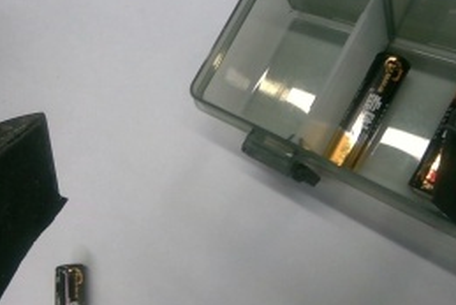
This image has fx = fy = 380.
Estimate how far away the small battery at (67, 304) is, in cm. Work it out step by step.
True span: about 1.4 cm
Edge pixels: (55, 304), (85, 304)
Span in the image = 85 - 55 = 30 px
Depth = focal length * true span / span in the image = 380 * 1.4 / 30 = 17.7 cm
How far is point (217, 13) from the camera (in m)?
0.208
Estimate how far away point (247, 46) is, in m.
0.165
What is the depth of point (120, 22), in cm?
24.4
